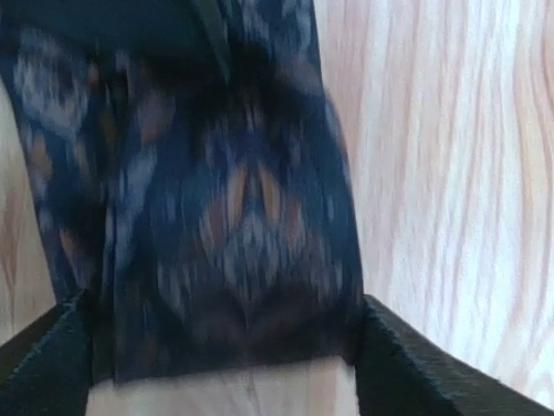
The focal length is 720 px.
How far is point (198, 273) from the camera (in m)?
0.14
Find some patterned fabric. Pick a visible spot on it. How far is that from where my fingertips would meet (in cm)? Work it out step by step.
Where the fingertips would meet: pixel (223, 315), depth ≈ 14.9 cm
Patterned fabric: pixel (189, 163), depth ≈ 13.5 cm
Ahead = object depth - fingertip depth = 13.5 - 14.9 = -1.4 cm
Right of the fingertips ≈ -0.6 cm
Down from the fingertips ≈ -3.0 cm
Total distance = √(ahead² + right² + down²) = √((-1.4)² + (-0.6)² + (-3.0)²) = 3.4 cm
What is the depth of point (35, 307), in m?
0.17
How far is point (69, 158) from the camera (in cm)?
15.5
